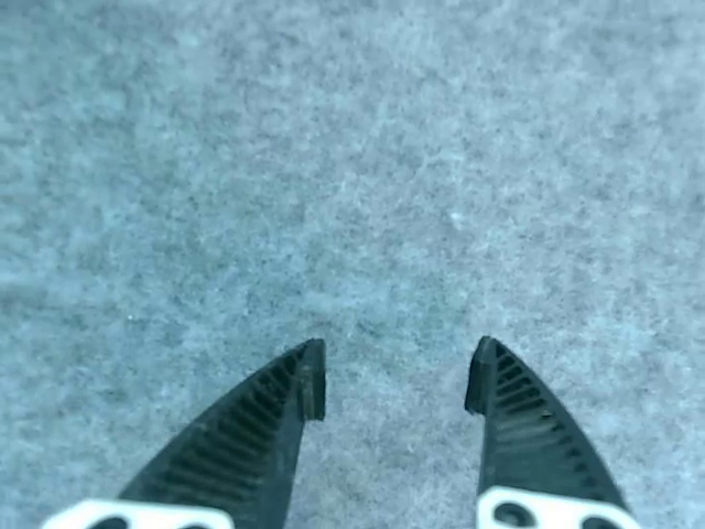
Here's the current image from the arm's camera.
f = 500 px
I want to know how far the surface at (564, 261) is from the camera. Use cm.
13.1cm
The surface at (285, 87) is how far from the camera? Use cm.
12.6cm
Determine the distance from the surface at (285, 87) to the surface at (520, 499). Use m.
0.105m
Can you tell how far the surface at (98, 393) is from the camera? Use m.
0.128m
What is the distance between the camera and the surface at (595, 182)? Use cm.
13.0cm
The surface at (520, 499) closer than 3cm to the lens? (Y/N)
N
